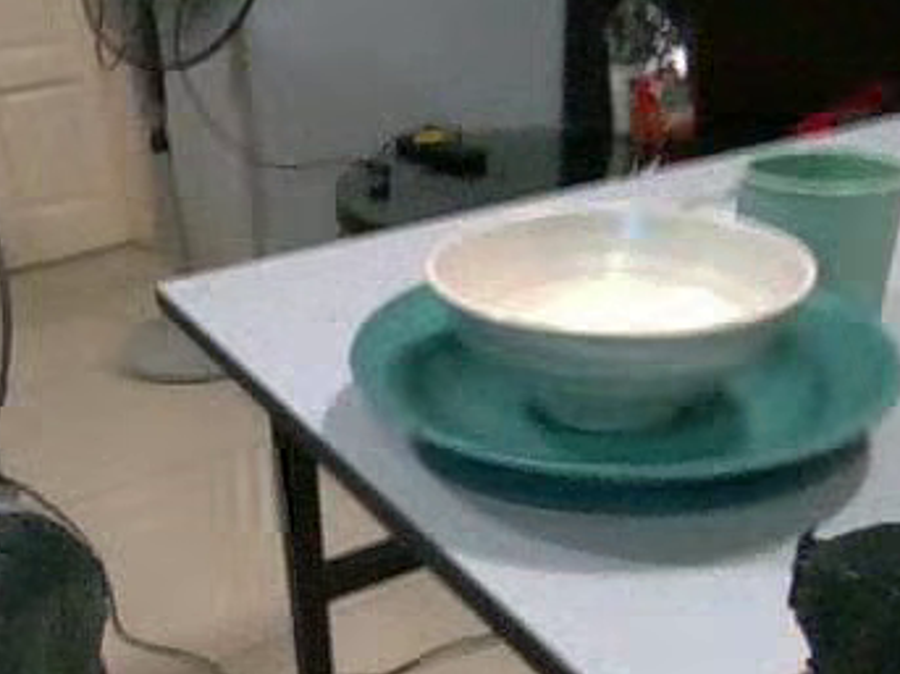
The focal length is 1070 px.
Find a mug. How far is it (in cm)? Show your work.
Pixel: (835, 200)
Endpoints: (735, 204), (897, 237)
Size in pixels = sqrt((897 - 735)**2 + (237 - 204)**2) = 165 px
Physical size ~ 7.5 cm
Distance from the camera = focal length * physical size / size in pixels = 1070 * 7.5 / 165 = 48.6 cm
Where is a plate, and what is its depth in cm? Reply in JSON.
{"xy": [830, 373], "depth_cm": 45.4}
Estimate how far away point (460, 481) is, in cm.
42.8
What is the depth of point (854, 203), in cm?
48.4
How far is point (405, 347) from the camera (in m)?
0.488
